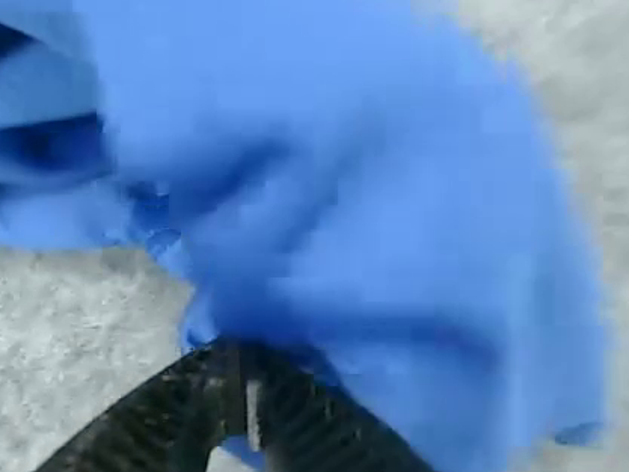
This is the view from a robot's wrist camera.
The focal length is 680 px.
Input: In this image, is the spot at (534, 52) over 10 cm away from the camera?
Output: yep
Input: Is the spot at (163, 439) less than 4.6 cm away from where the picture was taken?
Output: nope
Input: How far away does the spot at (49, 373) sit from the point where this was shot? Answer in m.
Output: approximately 0.157 m
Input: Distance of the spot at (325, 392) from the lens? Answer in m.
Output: approximately 0.120 m
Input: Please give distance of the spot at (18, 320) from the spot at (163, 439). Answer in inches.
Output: approximately 2.8 in
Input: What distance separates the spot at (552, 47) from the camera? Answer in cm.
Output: approximately 18.6 cm
